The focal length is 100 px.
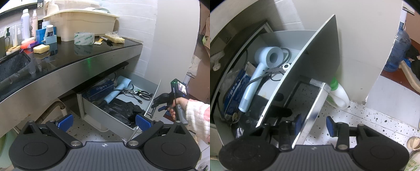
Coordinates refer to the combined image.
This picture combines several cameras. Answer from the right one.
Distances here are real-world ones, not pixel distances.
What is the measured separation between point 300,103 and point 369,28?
229 mm

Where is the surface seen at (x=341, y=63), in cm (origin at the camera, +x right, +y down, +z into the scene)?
(10.0, -12.2, 34.6)

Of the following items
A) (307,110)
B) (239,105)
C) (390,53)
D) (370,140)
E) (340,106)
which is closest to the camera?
(370,140)

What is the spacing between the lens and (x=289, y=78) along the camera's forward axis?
11.4 cm

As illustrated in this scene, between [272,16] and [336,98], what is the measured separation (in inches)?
18.91

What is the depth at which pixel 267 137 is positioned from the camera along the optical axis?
2.65 inches

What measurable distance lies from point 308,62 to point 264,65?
20.2 centimetres

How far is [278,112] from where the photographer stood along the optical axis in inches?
4.55

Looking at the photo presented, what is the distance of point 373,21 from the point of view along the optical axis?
140 millimetres

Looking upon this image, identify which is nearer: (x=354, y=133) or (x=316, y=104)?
(x=354, y=133)

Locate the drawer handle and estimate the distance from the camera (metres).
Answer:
(313, 105), 0.143 metres

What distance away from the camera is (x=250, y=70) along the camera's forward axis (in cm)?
27.9

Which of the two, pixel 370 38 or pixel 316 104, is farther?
pixel 370 38

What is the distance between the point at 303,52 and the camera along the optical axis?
0.418 feet

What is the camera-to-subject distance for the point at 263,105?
0.262 metres

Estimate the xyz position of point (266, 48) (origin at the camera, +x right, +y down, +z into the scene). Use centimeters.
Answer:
(-15.4, -14.9, 26.1)

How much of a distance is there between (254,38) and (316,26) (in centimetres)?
23.1

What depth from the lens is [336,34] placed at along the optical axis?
7.80 inches
